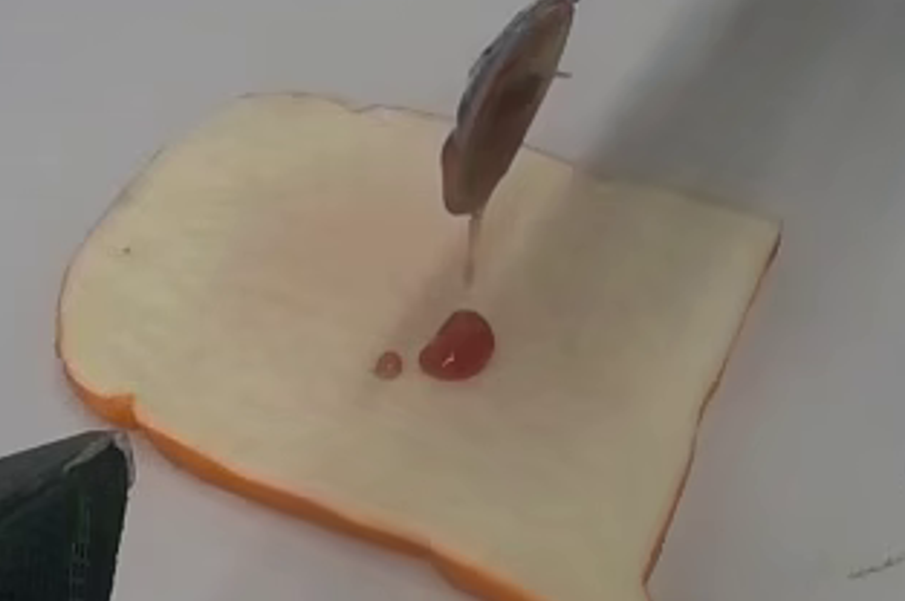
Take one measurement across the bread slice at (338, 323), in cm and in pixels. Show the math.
Actual span ≈ 13.2 cm
Opposite edges: (89, 242), (693, 440)
Apparent span = √((693 - 89)² + (440 - 242)²) = 636 px
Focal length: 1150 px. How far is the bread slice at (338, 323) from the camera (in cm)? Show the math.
Depth = focal length × actual span / apparent span = 1150 × 13.2 / 636 = 23.9 cm
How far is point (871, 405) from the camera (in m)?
0.233
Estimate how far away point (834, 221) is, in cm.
26.8
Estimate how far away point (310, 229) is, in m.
0.249
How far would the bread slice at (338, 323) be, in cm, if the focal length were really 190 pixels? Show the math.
Depth = focal length × actual span / apparent span = 190 × 13.2 / 636 = 3.9 cm
